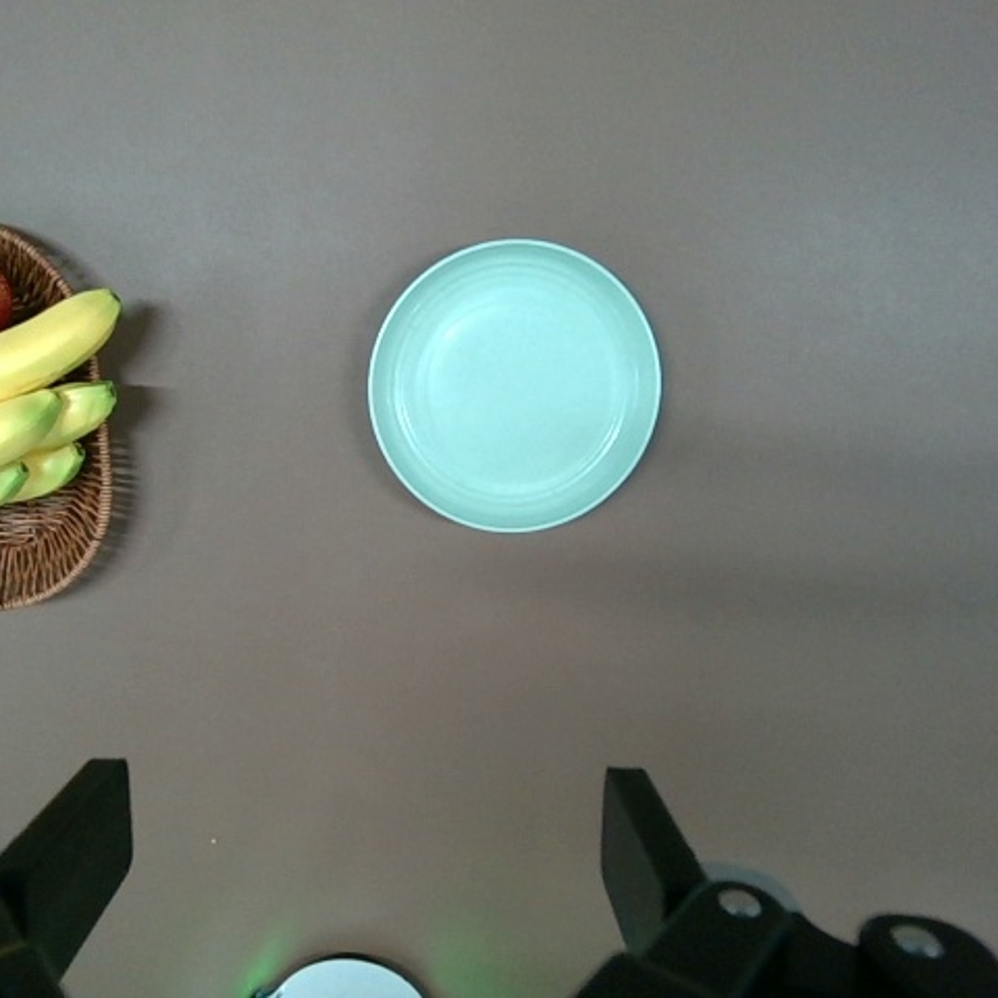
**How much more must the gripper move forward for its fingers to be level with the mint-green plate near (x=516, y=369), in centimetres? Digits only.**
41.8

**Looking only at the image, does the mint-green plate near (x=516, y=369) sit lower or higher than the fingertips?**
higher

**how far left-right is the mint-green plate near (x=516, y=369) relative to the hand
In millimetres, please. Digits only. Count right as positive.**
79

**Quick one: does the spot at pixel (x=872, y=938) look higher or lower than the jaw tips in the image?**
lower

